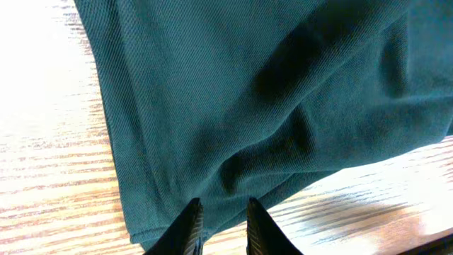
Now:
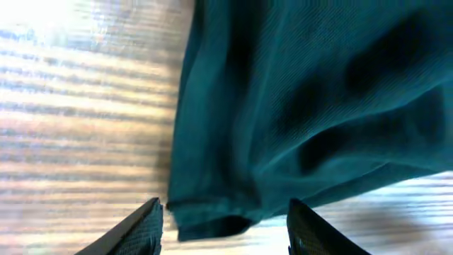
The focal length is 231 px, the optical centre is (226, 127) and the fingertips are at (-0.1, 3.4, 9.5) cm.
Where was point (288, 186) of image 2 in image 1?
[222, 205]
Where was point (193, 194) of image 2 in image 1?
[147, 228]
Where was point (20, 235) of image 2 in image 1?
out of view
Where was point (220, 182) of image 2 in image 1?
[163, 213]
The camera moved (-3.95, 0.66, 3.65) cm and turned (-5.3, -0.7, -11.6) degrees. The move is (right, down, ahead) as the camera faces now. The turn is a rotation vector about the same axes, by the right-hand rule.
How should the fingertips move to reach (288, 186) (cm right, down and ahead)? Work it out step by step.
Same point in image 1: (222, 205)
Lens distortion: small
With the camera's turn undone = (222, 205) rotated by (5.3, 0.7, 11.6) degrees = (212, 180)
Shift in x = 212 - 288 = -76 px
Pixels from centre = 212 - 226 = -14 px
Depth = (focal length · move right - pixels from centre · move ahead) / shift = (231 · (-3.95) - (-14) · 3.65) / (-76) = (-912.45 - (-51.1)) / (-76) = -861.35 / (-76) = 11.3 cm
Right of the camera = (x - centre x) · depth / focal length = (288 - 226) · 11.3 / 231 = 3.0 cm
Down from the camera = (y - centre y) · depth / focal length = (186 - 127) · 11.3 / 231 = 2.9 cm
Offset = (right, down, depth) - fingertips = (3.0, 2.9, 11.3) - (-0.1, 3.4, 9.5) = (3.1, -0.5, 1.8) cm
Between the fingers? no
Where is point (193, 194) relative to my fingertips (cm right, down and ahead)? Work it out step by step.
Same point in image 1: (147, 228)
Lens distortion: small
With the camera's turn undone = (147, 228) rotated by (5.3, 0.7, 11.6) degrees = (137, 186)
Shift in x = 137 - 193 = -56 px
Pixels from centre = 137 - 226 = -89 px
Depth = (focal length · move right - pixels from centre · move ahead) / shift = (231 · (-3.95) - (-89) · 3.65) / (-56) = (-912.45 - (-324.85)) / (-56) = -587.6 / (-56) = 10.5 cm
Right of the camera = (x - centre x) · depth / focal length = (193 - 226) · 10.5 / 231 = -1.5 cm
Down from the camera = (y - centre y) · depth / focal length = (194 - 127) · 10.5 / 231 = 3.0 cm
Offset = (right, down, depth) - fingertips = (-1.5, 3.0, 10.5) - (-0.1, 3.4, 9.5) = (-1.4, -0.4, 1.0) cm
Between the fingers? maybe
